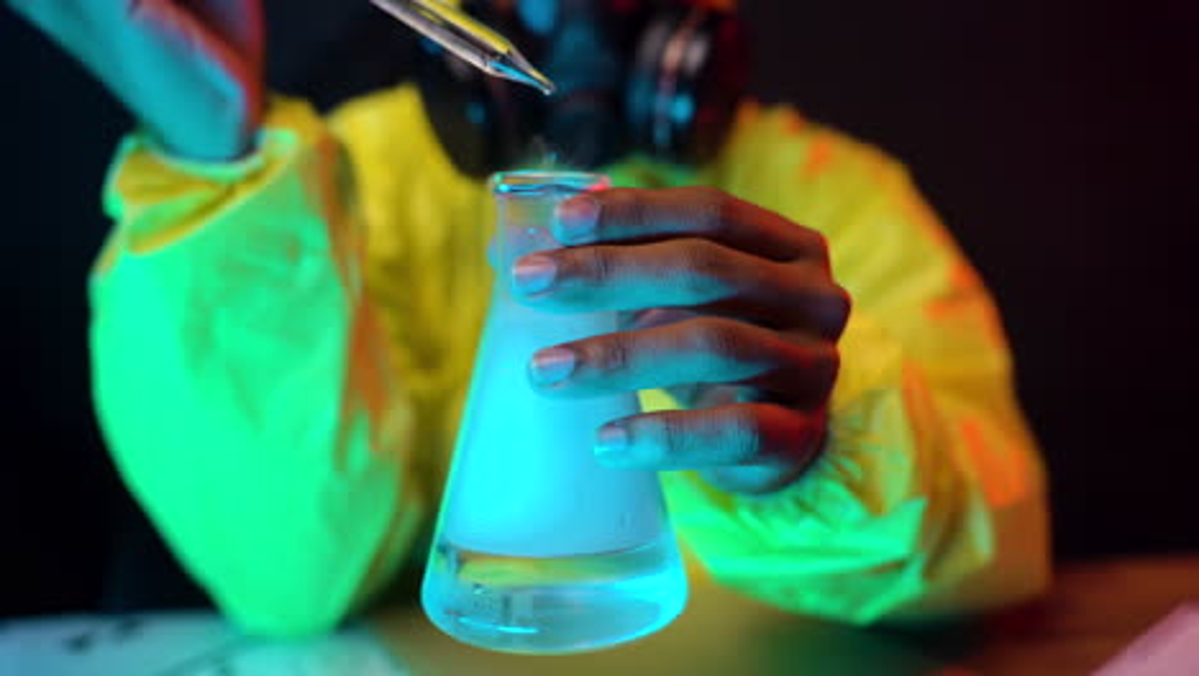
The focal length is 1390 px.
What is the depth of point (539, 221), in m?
0.462
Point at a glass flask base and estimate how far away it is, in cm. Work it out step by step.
Pixel: (554, 597)
Edges: (424, 600), (685, 592)
Span in the image = sqrt((685 - 424)**2 + (600 - 592)**2) = 261 px
True span ~ 8.6 cm
Depth = focal length * true span / span in the image = 1390 * 8.6 / 261 = 45.8 cm
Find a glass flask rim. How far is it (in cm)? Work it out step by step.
Pixel: (546, 183)
Edges: (488, 183), (611, 180)
Span in the image = sqrt((611 - 488)**2 + (183 - 180)**2) = 123 px
True span ~ 4.0 cm
Depth = focal length * true span / span in the image = 1390 * 4.0 / 123 = 45.2 cm
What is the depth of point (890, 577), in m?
0.671
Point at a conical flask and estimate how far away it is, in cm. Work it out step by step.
Pixel: (544, 480)
Edges: (518, 172), (559, 649)
Span in the image = sqrt((559 - 518)**2 + (649 - 172)**2) = 479 px
True span ~ 15.9 cm
Depth = focal length * true span / span in the image = 1390 * 15.9 / 479 = 46.1 cm
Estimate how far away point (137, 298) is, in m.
0.689
